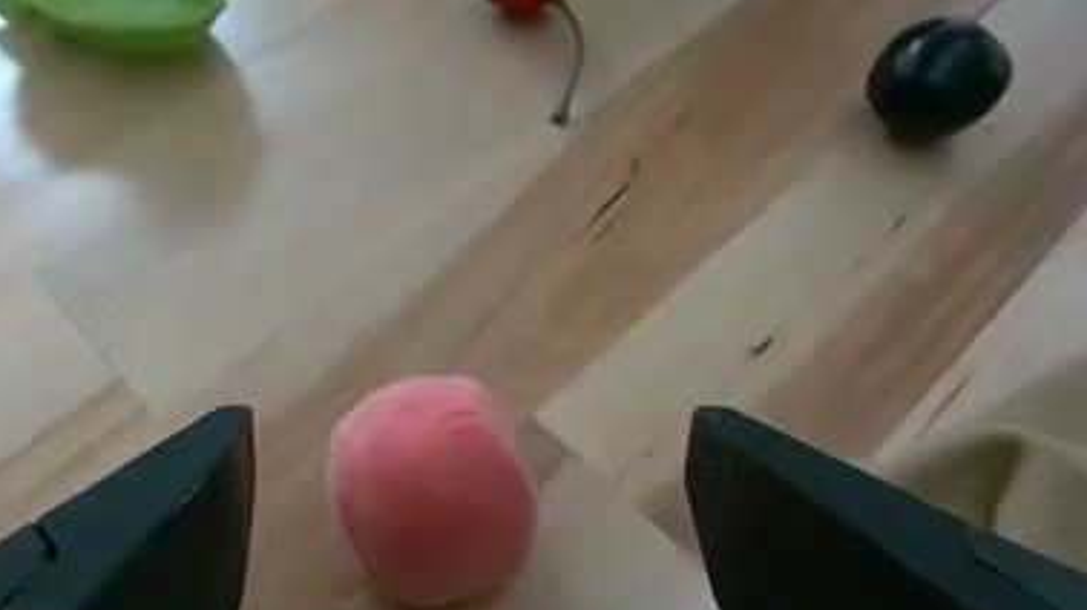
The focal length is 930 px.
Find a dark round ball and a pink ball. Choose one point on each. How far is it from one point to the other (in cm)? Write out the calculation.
Dark round ball: pixel (938, 79), depth ≈ 18.3 cm
Pink ball: pixel (429, 473), depth ≈ 12.4 cm
Difference in the image plane ≈ 12.2 cm
Depth difference = 18.3 − 12.4 = 5.9 cm
Straight-line distance = √(difference in the image plane² + depth difference²) = √(12.2² + 5.9²) = 13.6 cm
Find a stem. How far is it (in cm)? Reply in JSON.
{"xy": [562, 110], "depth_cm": 20.6}
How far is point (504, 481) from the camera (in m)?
0.126
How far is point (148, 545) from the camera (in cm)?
7.1
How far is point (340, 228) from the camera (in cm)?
18.8
